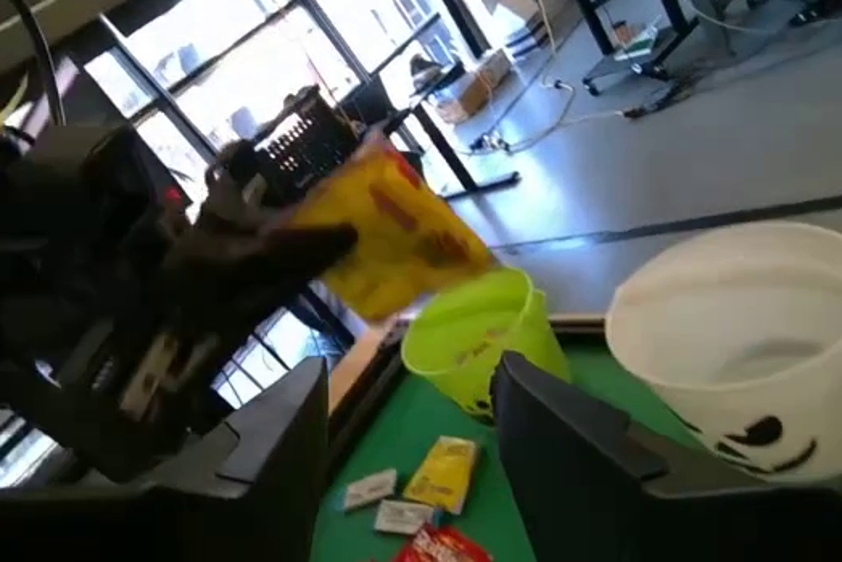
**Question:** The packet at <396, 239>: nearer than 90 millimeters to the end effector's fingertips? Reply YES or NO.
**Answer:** NO

